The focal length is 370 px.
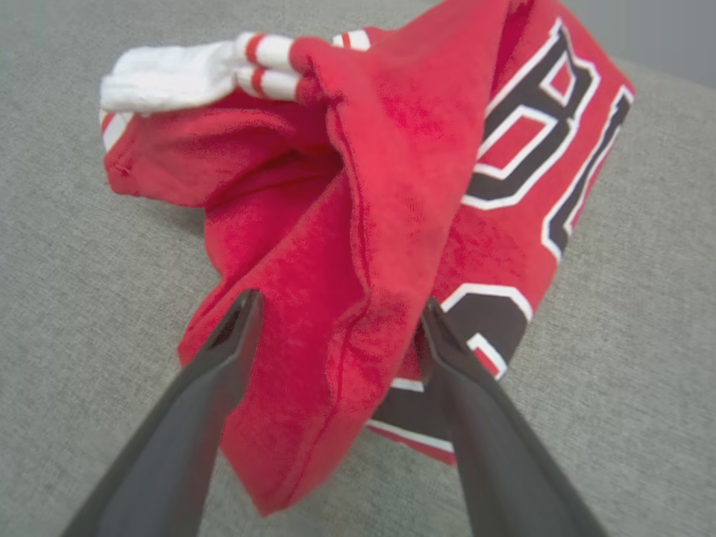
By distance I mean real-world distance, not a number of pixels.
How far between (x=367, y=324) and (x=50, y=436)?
0.464ft

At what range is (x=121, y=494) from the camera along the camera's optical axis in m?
0.050

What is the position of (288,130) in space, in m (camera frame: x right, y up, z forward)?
(-0.019, 0.038, 0.100)

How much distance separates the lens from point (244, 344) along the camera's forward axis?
0.277ft

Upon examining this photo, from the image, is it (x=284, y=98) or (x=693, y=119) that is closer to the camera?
(x=284, y=98)

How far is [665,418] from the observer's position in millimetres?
141

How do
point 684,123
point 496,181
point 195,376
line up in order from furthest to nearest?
point 684,123 → point 496,181 → point 195,376

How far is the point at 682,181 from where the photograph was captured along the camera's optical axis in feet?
0.638

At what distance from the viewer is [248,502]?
0.123m

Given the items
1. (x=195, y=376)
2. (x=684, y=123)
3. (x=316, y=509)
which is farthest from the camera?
(x=684, y=123)

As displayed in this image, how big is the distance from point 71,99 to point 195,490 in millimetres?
245

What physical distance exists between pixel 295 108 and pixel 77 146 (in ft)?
0.543

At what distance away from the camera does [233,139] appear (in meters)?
0.109

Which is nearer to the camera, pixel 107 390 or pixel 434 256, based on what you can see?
pixel 434 256

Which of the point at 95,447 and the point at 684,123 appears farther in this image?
the point at 684,123

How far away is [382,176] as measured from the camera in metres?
0.077

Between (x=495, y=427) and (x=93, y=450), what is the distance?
0.471 ft

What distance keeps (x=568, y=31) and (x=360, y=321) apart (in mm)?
101

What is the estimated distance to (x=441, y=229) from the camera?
8.3 cm

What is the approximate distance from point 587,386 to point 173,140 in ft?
0.560

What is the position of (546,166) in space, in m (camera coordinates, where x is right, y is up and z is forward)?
(0.050, 0.027, 0.103)

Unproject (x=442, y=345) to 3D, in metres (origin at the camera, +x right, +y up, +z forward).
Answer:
(0.019, -0.018, 0.086)

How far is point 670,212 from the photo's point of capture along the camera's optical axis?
7.25 inches
